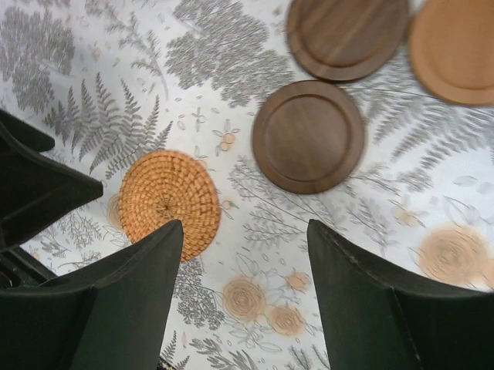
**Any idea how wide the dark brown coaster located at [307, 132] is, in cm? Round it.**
9 cm, roughly.

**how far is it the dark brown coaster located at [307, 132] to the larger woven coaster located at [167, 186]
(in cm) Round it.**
It comes to 14 cm.

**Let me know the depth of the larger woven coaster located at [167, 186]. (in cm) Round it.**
Approximately 28 cm.

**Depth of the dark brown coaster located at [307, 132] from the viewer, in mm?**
Roughly 239 mm.

